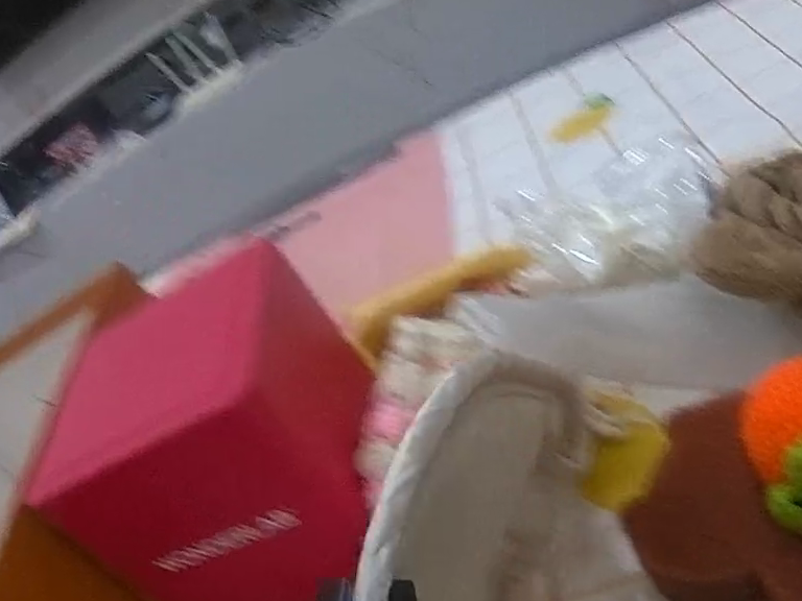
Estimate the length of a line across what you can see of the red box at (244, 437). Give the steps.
Physical size: about 15.2 cm
Endpoints: (95, 554), (356, 351)
Apparent size = sqrt((356 - 95)^2 + (554 - 351)^2) = 331 px
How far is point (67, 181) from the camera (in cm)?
201.0
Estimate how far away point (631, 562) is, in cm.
26.9
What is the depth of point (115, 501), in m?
0.295
